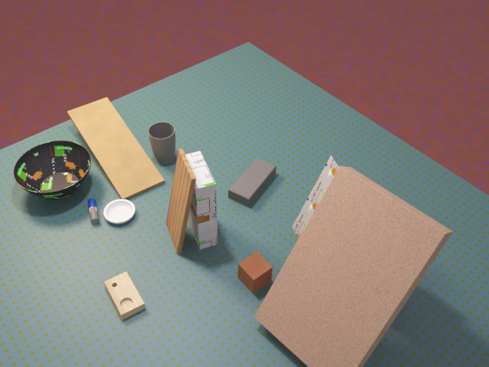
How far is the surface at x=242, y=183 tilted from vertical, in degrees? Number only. 90
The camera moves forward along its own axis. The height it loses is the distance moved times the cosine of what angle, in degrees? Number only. 44
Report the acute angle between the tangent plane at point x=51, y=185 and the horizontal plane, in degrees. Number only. 0
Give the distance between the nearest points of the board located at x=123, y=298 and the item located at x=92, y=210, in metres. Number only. 0.125
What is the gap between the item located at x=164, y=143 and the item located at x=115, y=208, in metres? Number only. 0.109
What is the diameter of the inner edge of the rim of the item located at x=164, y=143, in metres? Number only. 0.047
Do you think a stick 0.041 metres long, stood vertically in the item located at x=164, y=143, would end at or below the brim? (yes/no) Yes.
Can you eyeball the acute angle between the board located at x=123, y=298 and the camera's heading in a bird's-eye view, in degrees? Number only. 33
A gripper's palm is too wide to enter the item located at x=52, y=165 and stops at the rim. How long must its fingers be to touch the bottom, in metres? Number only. 0.051
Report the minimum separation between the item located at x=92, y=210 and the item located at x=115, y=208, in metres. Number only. 0.010
